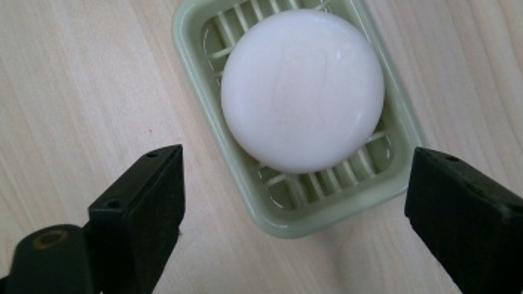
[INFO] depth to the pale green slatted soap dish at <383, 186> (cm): 14.5
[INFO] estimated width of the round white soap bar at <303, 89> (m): 0.063
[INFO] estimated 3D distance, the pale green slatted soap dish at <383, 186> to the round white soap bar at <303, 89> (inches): 2.4
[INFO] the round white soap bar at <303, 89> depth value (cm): 12.1
